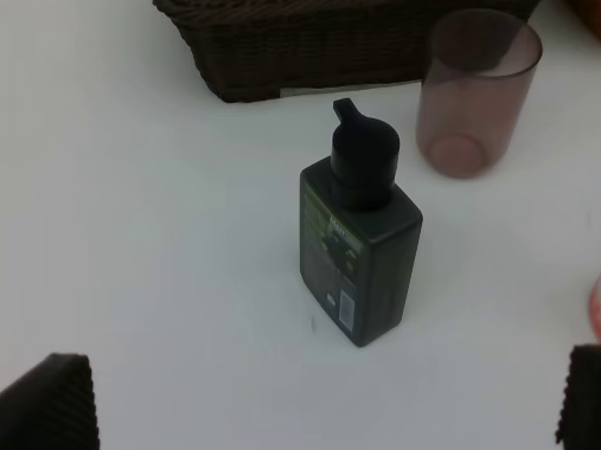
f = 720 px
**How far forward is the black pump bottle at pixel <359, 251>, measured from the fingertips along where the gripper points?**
8.0 inches forward.

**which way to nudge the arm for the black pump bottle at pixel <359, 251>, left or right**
Hmm, right.

